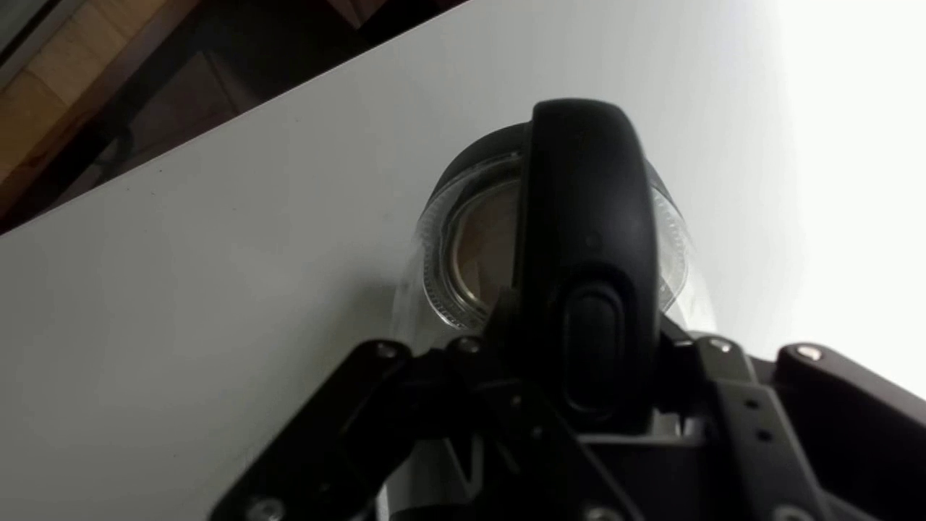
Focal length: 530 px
Please work out how wide the black handle at <587, 265> is. [millimeters] Just the number.
36
Guess the length of the black handle at <587, 265>. [millimeters] Just the number.
91
Camera-to-black handle at <587, 265> range (millimeters)? Just the number.
133
